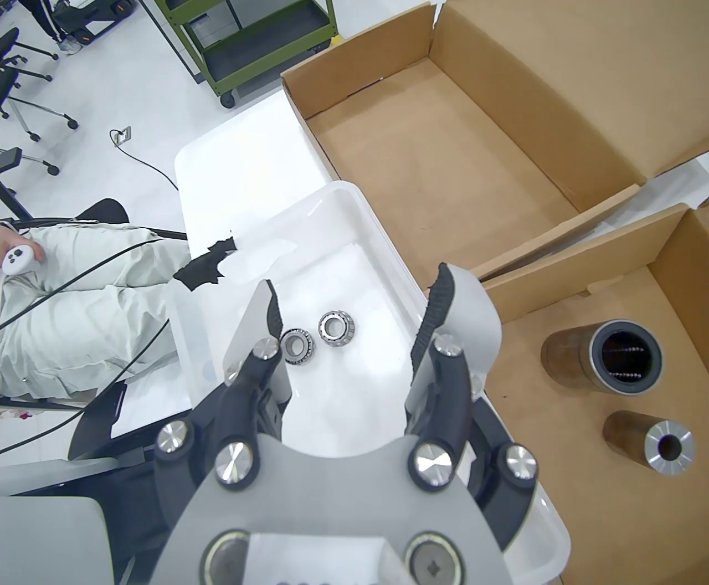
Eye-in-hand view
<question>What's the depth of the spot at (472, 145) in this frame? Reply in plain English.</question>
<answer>The camera's distance to the spot at (472, 145) comes out to 0.296 m.</answer>
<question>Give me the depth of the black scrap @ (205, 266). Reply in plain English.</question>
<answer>Seen from the camera, the black scrap @ (205, 266) lies at a depth of 0.233 m.</answer>
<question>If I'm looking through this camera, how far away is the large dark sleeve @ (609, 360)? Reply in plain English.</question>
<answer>Relative to the camera, the large dark sleeve @ (609, 360) sits at a depth of 0.177 m.</answer>
